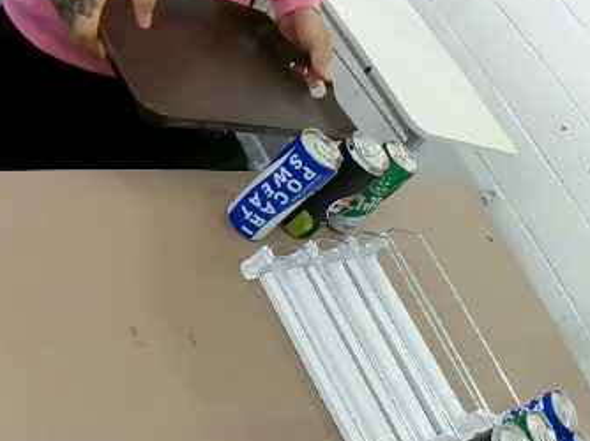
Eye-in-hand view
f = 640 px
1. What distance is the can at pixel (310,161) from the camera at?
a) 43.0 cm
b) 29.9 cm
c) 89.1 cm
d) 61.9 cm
d
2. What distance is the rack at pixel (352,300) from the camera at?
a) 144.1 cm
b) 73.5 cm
b
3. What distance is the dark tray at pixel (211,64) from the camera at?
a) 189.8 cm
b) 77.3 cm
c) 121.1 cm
b
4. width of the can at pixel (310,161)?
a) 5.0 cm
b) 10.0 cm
a
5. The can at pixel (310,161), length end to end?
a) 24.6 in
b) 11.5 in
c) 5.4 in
c
